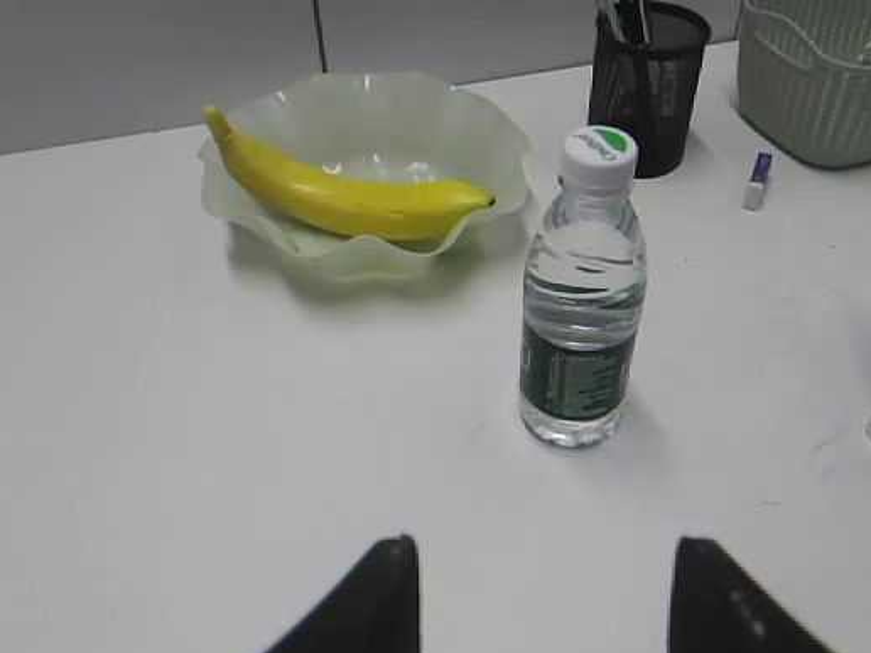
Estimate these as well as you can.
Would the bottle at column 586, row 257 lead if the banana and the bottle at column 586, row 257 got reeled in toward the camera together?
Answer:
yes
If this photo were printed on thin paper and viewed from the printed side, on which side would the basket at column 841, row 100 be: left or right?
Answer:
right
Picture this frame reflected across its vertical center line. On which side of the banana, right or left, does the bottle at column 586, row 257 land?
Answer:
left
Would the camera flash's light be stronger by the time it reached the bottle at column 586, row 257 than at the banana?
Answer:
yes
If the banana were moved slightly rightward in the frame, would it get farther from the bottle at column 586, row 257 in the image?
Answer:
no
